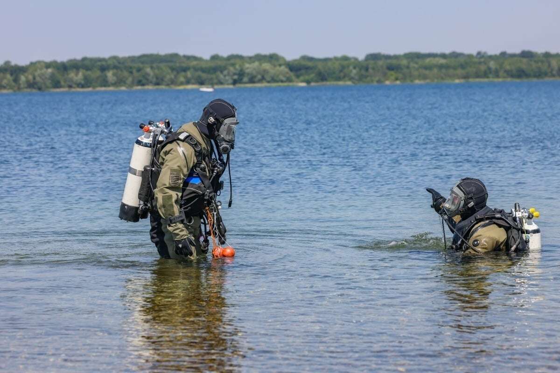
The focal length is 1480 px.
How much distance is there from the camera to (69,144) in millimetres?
69295

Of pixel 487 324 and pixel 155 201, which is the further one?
pixel 155 201

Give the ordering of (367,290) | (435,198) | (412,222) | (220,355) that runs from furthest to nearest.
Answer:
(412,222)
(435,198)
(367,290)
(220,355)

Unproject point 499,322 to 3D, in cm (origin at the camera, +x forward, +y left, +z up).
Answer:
(1468, -218, -136)

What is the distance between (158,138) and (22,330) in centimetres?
418

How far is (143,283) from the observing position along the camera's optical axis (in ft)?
60.5

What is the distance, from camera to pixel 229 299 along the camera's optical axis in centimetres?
1676

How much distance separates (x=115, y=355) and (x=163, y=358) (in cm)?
49

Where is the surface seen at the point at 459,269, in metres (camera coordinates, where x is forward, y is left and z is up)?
(19.20, -2.34, -1.08)

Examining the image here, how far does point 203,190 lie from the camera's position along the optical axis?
18.1 meters

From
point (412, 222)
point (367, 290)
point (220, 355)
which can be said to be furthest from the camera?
point (412, 222)

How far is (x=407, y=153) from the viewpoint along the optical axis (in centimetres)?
5415

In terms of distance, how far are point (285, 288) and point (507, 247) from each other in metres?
3.84

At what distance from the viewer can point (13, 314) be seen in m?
15.8

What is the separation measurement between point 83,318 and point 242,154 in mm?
42423

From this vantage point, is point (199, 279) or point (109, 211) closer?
point (199, 279)

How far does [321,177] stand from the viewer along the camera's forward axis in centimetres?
4067

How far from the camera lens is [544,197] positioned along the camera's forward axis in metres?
31.8

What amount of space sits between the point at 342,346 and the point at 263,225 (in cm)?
1364

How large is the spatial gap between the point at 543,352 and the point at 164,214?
5.88 metres

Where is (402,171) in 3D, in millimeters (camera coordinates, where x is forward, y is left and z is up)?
(43203, -3570, 444)

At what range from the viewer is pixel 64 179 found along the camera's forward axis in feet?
135
